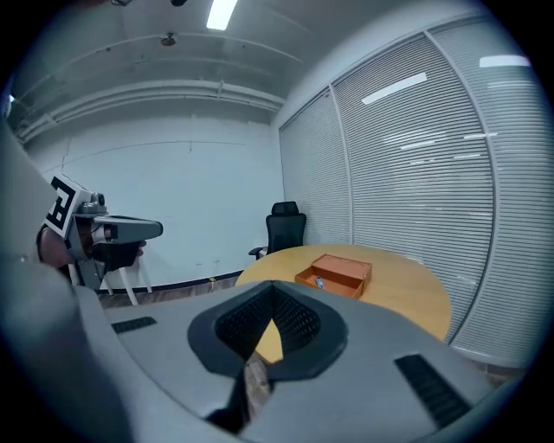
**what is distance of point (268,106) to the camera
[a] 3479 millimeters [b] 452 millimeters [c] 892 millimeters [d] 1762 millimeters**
d

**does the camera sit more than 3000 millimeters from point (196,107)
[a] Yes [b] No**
b

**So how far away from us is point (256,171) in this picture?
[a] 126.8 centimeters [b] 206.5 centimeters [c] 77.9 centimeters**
b

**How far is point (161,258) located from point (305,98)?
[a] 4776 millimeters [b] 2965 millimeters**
b

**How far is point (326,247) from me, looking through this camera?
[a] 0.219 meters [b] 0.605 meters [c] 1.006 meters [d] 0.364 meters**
c

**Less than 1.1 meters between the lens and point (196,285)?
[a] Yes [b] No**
b

